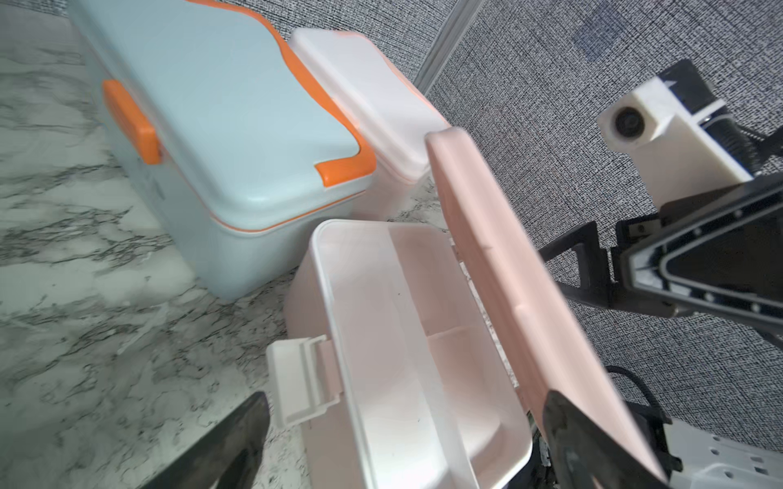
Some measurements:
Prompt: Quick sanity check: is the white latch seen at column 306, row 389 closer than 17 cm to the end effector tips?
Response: Yep

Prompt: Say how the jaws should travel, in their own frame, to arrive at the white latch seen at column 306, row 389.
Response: Left: 5.6 cm / down: 5.5 cm / forward: 4.7 cm

